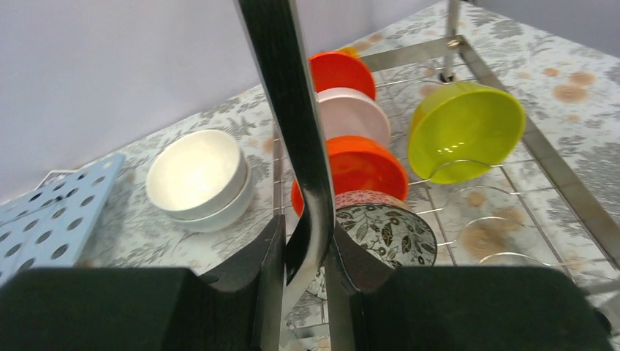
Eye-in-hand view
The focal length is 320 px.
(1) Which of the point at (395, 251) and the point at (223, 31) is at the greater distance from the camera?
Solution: the point at (223, 31)
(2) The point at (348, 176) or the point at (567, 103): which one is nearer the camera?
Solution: the point at (348, 176)
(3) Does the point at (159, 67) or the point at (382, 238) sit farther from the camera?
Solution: the point at (159, 67)
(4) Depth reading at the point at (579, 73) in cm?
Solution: 45.7 centimetres
